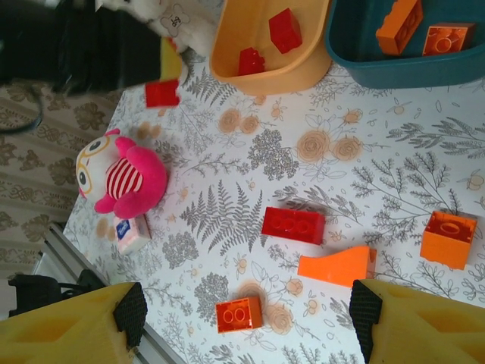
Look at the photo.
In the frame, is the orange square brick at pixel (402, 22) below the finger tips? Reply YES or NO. NO
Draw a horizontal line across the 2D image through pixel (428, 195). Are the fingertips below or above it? below
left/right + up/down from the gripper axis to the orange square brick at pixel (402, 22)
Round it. 16 cm to the right / 9 cm up
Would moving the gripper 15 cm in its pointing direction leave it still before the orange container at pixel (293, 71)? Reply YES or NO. YES
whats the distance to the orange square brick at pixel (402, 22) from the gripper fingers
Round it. 32 cm
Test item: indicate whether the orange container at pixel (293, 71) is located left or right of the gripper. right
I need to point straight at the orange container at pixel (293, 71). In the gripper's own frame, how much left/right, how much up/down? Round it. 6 cm to the right / 4 cm up
